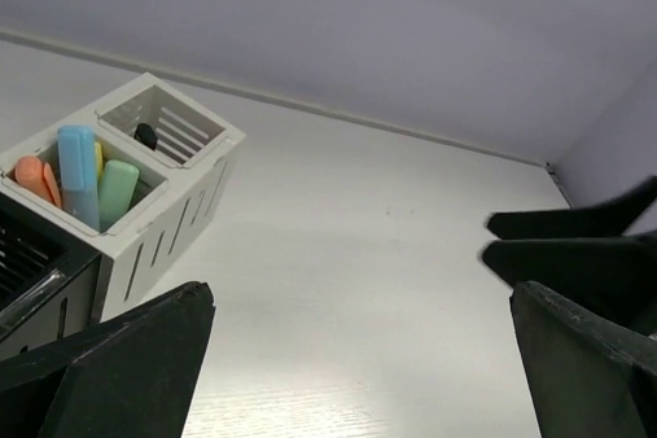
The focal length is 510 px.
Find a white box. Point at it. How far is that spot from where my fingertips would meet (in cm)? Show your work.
Where the fingertips would meet: at (360, 290), depth ≈ 14.9 cm
White box: at (185, 172), depth ≈ 41.0 cm
Ahead = object depth - fingertip depth = 41.0 - 14.9 = 26.1 cm
Right of the fingertips ≈ -15.2 cm
Down from the fingertips ≈ -6.7 cm
Total distance = sqrt(ahead^2 + right^2 + down^2) = sqrt(26.1^2 + (-15.2)^2 + (-6.7)^2) = 30.9 cm
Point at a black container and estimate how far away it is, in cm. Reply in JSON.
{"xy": [21, 259], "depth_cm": 33.7}
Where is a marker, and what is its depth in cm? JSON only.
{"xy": [75, 140], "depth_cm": 35.3}
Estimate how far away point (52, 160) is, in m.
0.37
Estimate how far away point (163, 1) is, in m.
0.64
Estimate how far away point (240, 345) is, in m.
0.48
